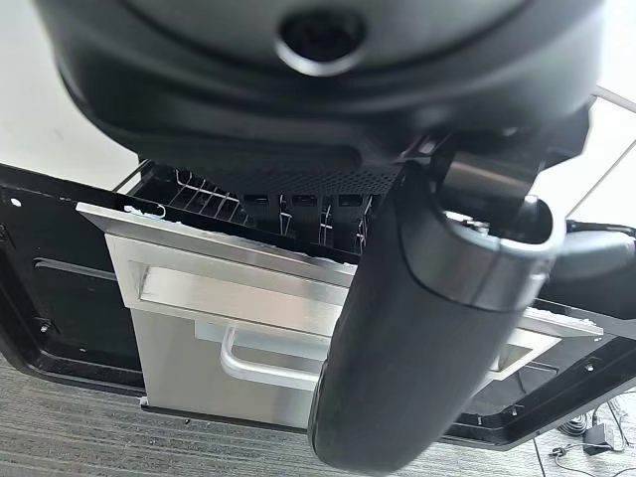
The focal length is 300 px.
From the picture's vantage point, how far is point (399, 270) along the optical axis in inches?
2.40

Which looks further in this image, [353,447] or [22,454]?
[22,454]

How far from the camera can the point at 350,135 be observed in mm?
51

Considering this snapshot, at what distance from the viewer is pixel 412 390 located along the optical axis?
0.07 metres

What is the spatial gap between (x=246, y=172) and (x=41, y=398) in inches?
30.67

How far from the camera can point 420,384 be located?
0.225ft

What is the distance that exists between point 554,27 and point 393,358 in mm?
63

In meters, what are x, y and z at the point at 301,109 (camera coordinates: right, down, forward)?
(-0.005, -0.022, 0.047)

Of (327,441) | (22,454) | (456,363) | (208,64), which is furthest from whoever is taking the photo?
(22,454)

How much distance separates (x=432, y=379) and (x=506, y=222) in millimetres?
37

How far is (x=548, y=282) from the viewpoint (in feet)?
0.57

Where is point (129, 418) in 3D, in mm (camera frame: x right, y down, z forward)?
(-393, 326, 583)

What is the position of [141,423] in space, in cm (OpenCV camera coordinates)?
(-37.0, 33.6, 58.3)

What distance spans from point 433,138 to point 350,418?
0.07 meters

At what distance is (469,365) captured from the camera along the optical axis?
0.07 m

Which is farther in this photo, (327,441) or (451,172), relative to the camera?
(327,441)

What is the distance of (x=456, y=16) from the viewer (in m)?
0.04

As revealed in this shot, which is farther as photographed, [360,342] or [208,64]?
[360,342]

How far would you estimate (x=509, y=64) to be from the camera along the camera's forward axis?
0.04m

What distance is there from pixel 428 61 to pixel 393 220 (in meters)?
0.03

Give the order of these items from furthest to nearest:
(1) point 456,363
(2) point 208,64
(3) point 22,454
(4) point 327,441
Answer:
(3) point 22,454 > (4) point 327,441 > (1) point 456,363 > (2) point 208,64

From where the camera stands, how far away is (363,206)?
114 millimetres

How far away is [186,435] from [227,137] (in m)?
0.71
